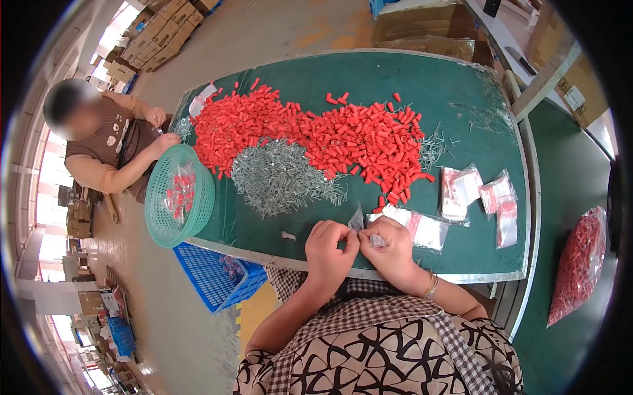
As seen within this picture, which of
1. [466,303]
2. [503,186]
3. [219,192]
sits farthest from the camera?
[219,192]

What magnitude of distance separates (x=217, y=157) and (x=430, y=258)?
0.558 meters

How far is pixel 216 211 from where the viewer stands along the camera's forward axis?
48.7 cm

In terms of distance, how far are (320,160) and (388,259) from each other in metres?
0.230

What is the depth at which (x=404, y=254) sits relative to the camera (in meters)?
0.275

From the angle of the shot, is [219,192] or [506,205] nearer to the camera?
[506,205]

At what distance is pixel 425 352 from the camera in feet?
0.510

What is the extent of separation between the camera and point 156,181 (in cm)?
47.6

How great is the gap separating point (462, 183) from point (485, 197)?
0.212 ft

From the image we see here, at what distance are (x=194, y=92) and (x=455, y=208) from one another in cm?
93.0

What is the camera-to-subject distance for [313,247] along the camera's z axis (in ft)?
0.982

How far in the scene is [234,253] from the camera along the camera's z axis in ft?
1.487

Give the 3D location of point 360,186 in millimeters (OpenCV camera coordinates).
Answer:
(89, -40, 394)

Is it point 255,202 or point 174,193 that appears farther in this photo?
point 174,193

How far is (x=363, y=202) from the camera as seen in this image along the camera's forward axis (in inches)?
15.42

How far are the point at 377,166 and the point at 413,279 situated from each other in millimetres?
215

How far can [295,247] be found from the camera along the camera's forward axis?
418 mm

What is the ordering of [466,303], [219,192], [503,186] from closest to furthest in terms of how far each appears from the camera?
[466,303], [503,186], [219,192]

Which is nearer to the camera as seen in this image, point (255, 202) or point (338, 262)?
point (338, 262)

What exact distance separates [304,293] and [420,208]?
0.263m

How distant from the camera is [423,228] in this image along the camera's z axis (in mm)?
347

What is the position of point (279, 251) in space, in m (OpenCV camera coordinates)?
(-0.077, 0.097, 0.421)

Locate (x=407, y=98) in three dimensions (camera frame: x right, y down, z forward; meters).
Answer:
(0.213, -0.250, 0.387)
